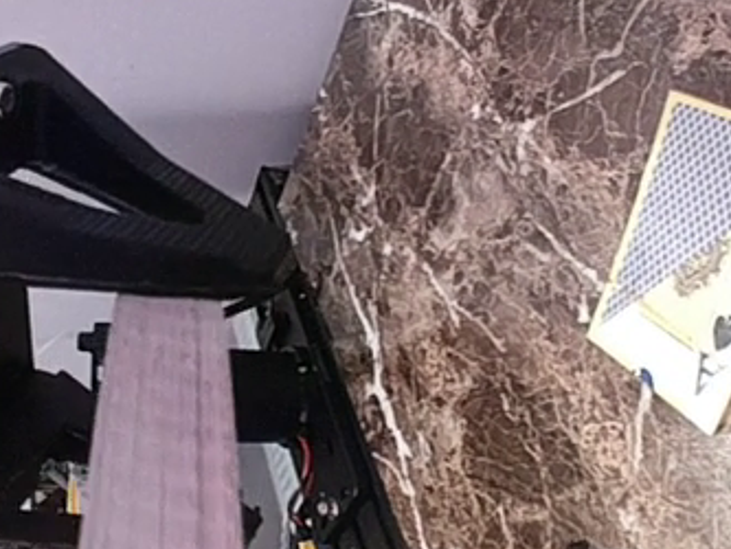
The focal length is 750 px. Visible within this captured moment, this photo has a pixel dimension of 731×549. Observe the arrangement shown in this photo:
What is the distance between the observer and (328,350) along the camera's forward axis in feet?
1.618

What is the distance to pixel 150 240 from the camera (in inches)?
4.40

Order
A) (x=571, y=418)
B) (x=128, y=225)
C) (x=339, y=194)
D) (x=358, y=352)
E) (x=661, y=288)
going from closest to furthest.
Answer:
(x=128, y=225) < (x=661, y=288) < (x=571, y=418) < (x=358, y=352) < (x=339, y=194)

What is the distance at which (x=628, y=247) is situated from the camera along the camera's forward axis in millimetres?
244

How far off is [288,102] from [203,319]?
0.494 metres

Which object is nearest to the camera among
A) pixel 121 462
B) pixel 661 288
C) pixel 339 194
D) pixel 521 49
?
pixel 121 462

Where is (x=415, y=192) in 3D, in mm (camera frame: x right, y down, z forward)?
(28, -45, 409)

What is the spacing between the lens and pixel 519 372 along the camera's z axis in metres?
0.321

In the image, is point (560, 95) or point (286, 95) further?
point (286, 95)

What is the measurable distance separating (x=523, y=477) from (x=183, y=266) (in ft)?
0.781

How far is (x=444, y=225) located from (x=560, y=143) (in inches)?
3.59

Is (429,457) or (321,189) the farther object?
(321,189)

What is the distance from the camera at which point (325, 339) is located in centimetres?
50.0

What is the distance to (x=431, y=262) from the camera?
1.281 feet

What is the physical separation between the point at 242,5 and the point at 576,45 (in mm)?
299

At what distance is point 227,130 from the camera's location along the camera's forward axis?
0.585 m

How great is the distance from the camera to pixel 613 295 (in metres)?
0.248

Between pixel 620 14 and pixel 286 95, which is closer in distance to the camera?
pixel 620 14

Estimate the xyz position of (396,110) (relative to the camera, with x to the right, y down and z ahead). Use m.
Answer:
(0.019, -0.096, 0.434)

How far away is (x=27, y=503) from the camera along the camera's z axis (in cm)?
15.6

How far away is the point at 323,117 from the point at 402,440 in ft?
0.794

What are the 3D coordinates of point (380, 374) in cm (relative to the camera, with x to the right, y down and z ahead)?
(0.9, 5.7, 42.9)

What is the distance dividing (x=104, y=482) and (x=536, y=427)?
251 millimetres
